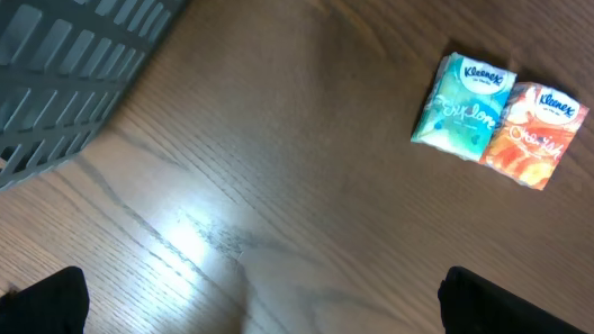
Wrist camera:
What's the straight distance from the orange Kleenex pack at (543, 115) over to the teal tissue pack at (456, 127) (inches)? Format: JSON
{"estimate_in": 2.6}

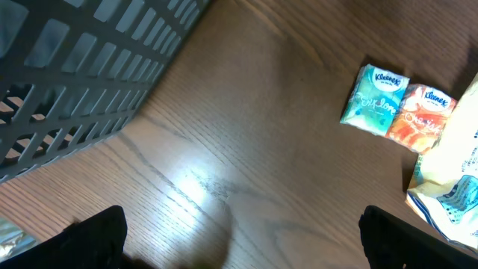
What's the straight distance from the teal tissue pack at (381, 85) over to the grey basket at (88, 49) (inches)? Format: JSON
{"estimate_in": 11.5}

